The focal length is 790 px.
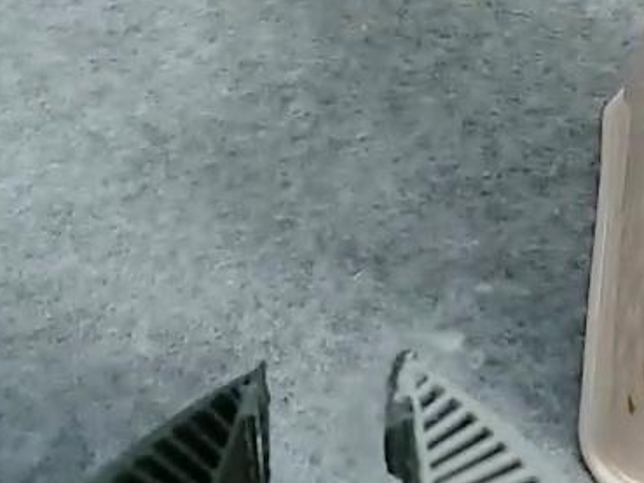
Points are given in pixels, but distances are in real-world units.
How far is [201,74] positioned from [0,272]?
9.9 centimetres

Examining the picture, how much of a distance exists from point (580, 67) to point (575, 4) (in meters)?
0.03

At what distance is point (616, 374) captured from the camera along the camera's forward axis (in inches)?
7.58

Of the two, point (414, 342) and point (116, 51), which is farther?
point (116, 51)

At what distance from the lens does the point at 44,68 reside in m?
0.29

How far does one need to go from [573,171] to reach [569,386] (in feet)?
0.24

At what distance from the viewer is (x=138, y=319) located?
0.23 metres

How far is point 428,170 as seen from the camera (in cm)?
25.3

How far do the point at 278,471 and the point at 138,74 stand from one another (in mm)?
158

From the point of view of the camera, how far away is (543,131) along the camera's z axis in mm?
259

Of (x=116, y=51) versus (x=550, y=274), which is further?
(x=116, y=51)

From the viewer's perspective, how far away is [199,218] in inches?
9.79

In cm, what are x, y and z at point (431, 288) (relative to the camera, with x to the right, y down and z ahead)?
(3.2, 1.4, 22.8)

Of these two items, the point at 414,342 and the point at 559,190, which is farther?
the point at 559,190

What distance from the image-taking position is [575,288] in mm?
225

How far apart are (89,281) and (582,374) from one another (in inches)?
5.68

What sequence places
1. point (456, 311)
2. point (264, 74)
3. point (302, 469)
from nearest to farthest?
point (302, 469)
point (456, 311)
point (264, 74)

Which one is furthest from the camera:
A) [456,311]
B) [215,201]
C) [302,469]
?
[215,201]

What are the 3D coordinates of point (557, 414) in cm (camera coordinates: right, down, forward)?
(6.1, 4.5, 20.4)

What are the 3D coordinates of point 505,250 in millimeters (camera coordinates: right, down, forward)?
(54, 3, 234)

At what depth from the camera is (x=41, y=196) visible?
10.17 inches

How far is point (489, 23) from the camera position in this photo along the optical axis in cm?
28.9

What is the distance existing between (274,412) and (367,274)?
0.163ft
